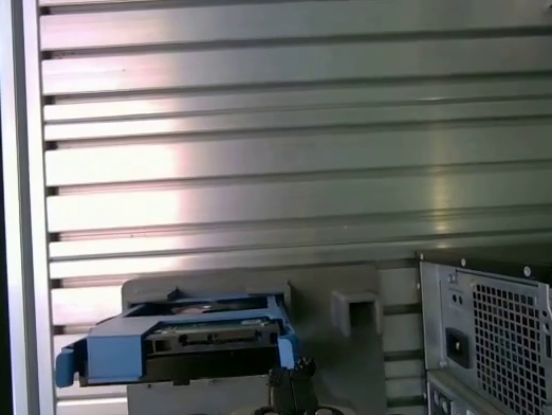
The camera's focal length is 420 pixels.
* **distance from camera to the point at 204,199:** 359 mm
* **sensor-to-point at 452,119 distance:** 373 mm
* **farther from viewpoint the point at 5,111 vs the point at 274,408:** The point at 5,111
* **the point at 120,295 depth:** 351 mm
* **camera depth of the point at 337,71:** 371 mm
